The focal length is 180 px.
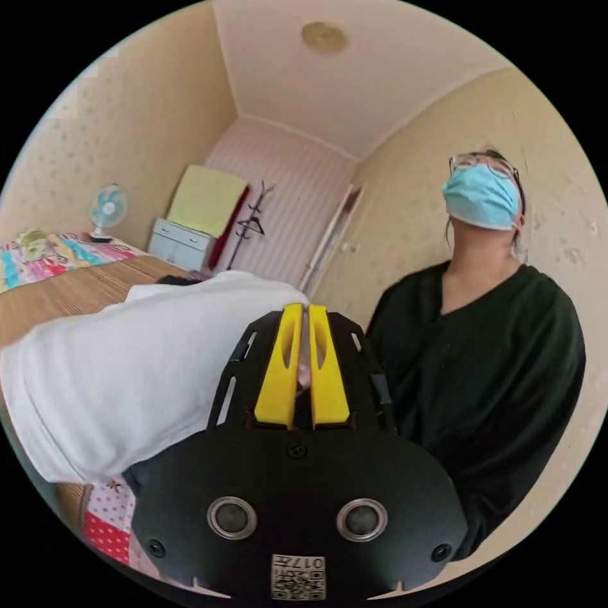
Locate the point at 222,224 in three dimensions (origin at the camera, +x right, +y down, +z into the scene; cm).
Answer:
(-138.4, -134.6, 273.8)

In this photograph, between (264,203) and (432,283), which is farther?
(264,203)

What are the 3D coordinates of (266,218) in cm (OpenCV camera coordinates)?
(-70.3, -160.2, 314.9)

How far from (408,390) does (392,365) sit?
0.076 m

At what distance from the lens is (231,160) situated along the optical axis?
2.683 m

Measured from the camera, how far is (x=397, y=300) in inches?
18.45

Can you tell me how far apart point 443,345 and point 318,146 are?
4161mm

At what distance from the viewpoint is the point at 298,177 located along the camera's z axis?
118.24 inches

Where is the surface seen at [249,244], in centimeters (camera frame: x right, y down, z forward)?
(-101.9, -112.9, 322.9)

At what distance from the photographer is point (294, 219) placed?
10.601 ft

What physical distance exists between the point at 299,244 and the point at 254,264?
0.941 meters

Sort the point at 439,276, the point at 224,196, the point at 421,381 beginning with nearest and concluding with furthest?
1. the point at 421,381
2. the point at 439,276
3. the point at 224,196

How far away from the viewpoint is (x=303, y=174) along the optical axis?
2997 millimetres

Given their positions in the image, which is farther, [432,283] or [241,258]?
[241,258]

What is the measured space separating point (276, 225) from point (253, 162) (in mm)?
1388

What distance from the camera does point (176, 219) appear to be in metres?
2.494

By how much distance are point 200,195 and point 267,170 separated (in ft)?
4.349

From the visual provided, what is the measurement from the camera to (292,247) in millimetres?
3364

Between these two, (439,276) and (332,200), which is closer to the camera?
(439,276)

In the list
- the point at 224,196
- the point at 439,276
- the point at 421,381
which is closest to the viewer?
the point at 421,381

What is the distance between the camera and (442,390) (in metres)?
0.243

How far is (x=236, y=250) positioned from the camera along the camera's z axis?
3192mm

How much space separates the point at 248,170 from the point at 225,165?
487mm
